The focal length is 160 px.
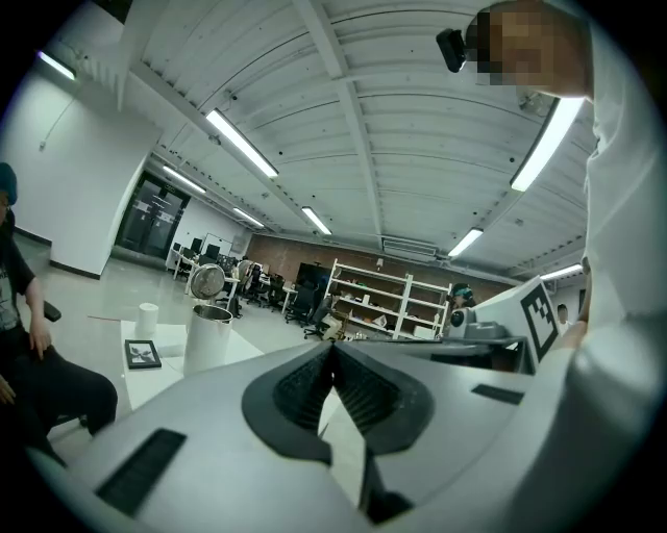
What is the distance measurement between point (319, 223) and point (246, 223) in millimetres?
3253

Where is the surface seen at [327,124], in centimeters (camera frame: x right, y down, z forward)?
(-5.6, -165.9, 145.0)

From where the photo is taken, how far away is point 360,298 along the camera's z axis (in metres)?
4.191

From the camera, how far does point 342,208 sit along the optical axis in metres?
3.323

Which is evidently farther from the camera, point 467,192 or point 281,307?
point 281,307

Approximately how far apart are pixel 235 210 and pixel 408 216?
4914mm

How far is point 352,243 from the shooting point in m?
4.725

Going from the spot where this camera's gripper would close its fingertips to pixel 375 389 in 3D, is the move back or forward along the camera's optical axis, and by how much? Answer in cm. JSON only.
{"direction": "back", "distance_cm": 4.3}

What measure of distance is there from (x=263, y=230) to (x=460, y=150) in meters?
5.661

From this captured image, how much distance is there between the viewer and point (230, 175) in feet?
9.594

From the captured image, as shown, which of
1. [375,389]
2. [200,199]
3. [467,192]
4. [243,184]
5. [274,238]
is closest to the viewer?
[375,389]

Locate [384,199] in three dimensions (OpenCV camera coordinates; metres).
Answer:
(0.911, -1.212, 2.595)

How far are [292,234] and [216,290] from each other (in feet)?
16.269

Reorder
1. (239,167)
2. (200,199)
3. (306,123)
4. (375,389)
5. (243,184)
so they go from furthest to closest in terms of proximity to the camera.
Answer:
(200,199) → (243,184) → (239,167) → (306,123) → (375,389)

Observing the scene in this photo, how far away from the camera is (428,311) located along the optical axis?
3650 millimetres

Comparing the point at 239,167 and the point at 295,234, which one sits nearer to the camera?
the point at 239,167

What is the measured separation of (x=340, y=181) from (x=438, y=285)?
362.9 centimetres

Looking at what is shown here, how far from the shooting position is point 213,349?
37.3 cm

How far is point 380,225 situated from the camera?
3364 millimetres

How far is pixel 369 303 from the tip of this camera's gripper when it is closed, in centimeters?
415.1

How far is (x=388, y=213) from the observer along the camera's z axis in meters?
2.994

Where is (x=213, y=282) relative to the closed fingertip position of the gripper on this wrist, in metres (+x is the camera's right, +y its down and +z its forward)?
(-0.415, -0.002, 0.351)

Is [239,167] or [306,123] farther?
[239,167]

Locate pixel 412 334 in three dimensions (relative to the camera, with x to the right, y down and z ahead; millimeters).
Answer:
(1952, 1657, 3462)

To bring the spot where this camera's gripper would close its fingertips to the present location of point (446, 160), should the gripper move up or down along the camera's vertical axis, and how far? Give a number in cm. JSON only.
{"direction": "up", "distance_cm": 131.9}

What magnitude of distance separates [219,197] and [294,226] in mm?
2590

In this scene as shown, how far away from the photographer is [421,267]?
161.04 inches
